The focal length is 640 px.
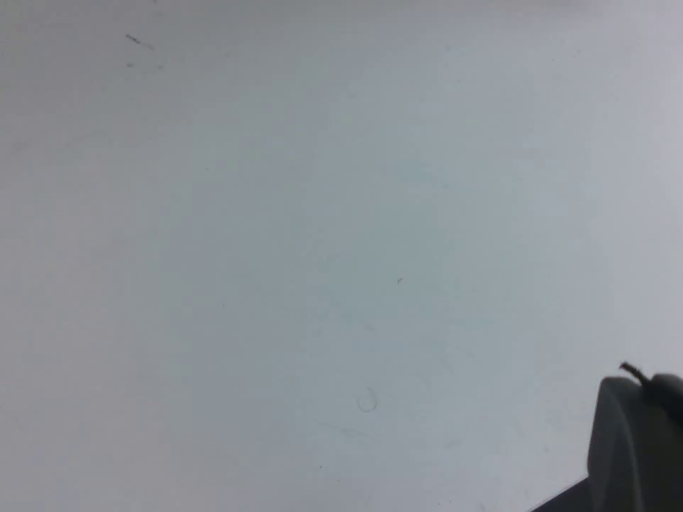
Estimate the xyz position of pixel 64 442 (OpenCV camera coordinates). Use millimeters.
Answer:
(-132, 90, 319)

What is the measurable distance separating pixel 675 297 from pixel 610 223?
58 mm

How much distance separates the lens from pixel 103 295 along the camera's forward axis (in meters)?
0.324

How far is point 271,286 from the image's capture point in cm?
33.3

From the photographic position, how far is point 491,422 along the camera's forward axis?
0.342 meters

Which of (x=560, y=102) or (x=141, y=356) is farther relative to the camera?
(x=560, y=102)

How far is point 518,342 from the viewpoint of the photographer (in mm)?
346

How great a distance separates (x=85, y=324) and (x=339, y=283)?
4.91 inches

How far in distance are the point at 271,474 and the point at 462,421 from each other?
103 mm

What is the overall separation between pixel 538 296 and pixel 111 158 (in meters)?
0.234

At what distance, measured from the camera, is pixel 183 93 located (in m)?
0.333

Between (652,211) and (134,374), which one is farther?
(652,211)

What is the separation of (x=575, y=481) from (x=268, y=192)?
0.229 m

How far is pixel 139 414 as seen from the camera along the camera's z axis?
323 mm

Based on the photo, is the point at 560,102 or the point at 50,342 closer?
the point at 50,342

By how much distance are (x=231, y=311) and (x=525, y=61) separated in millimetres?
210

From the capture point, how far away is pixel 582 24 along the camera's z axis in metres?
0.359

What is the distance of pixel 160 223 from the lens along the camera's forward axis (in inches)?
12.94

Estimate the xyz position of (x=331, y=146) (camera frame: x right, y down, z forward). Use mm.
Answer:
(-5, -58, 340)

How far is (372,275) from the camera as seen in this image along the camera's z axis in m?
0.339

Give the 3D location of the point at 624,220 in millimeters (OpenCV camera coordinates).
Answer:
(161, -21, 357)
